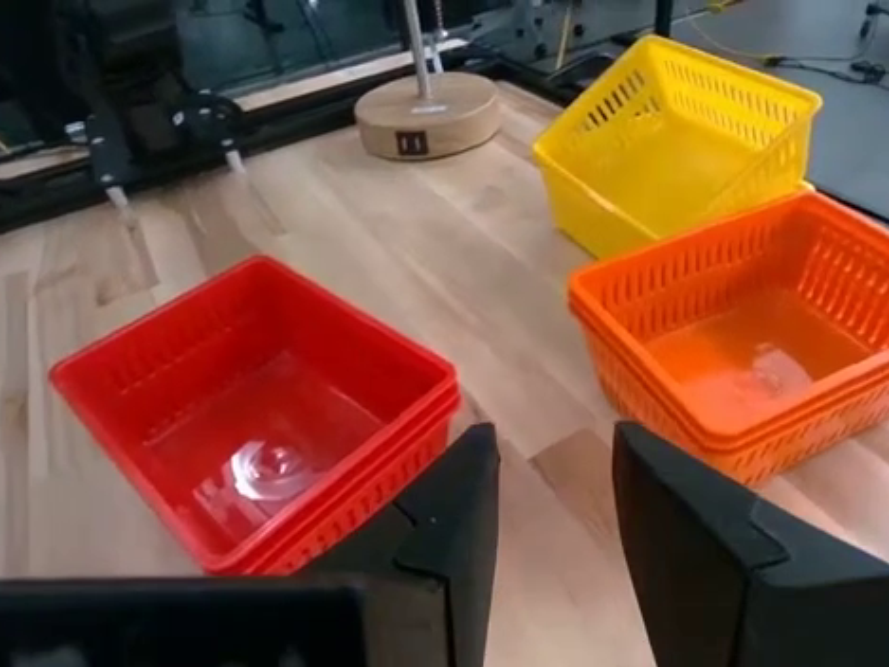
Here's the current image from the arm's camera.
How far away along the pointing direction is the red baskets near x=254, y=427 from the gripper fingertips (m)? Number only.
0.188
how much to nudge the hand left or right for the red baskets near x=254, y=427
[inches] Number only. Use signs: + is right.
-5.4
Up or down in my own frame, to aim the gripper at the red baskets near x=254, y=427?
down
